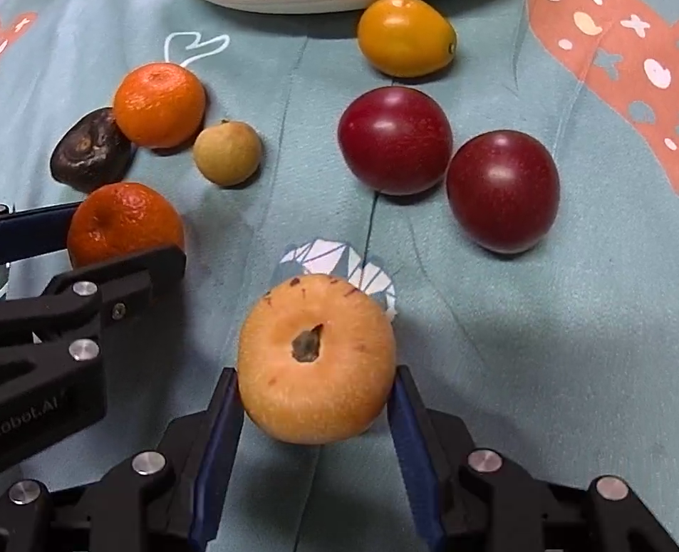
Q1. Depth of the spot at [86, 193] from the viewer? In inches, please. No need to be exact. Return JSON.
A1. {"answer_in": 8}

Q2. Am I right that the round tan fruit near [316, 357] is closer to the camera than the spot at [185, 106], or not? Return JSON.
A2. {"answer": true}

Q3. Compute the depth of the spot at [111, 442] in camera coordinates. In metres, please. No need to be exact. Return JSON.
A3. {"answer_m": 0.15}

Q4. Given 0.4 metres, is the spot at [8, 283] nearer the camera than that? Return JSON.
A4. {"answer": true}

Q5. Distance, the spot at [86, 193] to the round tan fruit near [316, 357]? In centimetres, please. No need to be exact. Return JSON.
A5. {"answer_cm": 16}

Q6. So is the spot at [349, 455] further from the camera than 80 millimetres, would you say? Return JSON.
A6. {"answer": true}

